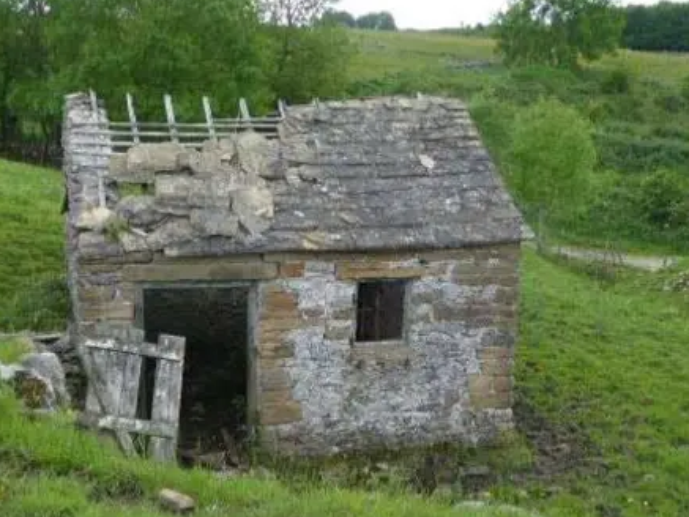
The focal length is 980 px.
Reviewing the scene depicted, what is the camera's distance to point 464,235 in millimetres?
12562

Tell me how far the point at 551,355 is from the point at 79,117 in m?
8.92

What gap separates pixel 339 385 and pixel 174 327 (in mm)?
4237

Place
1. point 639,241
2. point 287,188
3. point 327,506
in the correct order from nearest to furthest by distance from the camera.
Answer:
point 327,506
point 287,188
point 639,241

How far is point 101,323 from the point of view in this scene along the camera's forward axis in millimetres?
11408

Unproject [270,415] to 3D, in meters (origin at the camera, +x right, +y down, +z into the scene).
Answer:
(-0.92, 1.95, 12.18)

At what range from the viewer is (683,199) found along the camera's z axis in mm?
36352

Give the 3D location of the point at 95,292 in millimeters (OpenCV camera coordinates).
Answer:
(-2888, 393, 11436)

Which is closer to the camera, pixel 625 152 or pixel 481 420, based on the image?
pixel 481 420

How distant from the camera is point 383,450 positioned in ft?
42.0

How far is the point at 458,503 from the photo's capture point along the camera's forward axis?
33.2 feet

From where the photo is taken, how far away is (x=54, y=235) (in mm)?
21295

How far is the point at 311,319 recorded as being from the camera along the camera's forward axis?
12.2 meters

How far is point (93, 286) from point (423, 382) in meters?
4.40

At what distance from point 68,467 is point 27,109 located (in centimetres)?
2948

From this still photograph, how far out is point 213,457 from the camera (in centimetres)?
1142

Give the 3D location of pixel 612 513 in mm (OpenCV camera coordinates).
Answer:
(3304, 3139, 12020)

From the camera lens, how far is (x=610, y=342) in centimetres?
1860

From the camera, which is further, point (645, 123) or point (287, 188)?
point (645, 123)

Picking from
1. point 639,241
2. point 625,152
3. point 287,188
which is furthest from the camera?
point 625,152

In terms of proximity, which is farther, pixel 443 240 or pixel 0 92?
pixel 0 92

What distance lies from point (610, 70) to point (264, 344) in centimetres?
5100

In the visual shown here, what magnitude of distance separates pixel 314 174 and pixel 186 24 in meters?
18.7
